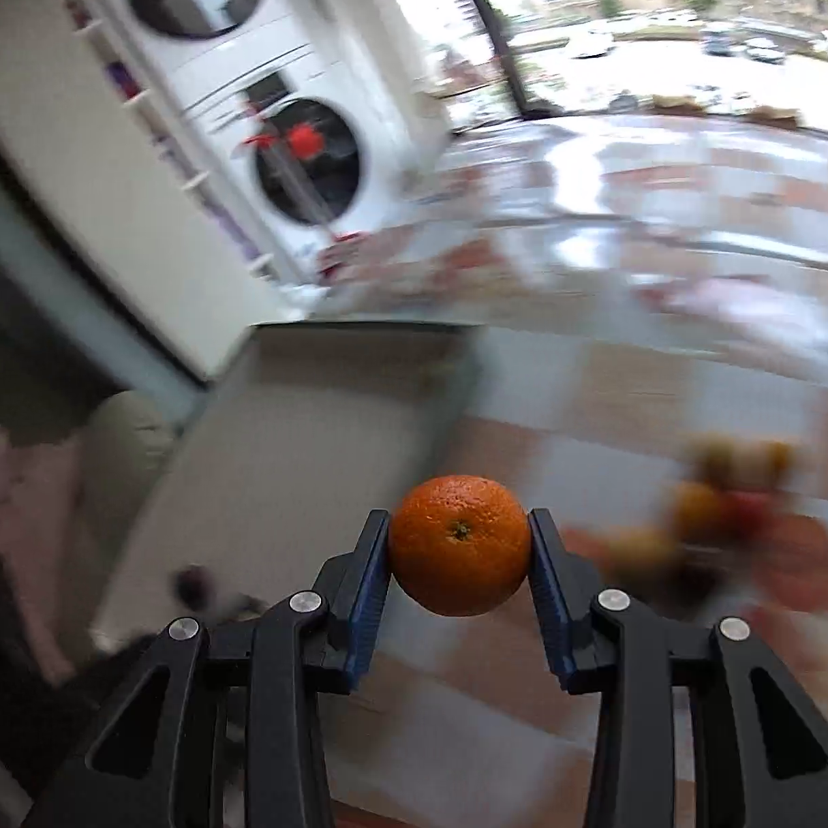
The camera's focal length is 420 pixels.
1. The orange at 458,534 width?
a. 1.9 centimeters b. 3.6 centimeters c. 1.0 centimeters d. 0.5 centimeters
b. 3.6 centimeters
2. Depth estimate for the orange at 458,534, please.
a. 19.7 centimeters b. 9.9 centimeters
b. 9.9 centimeters
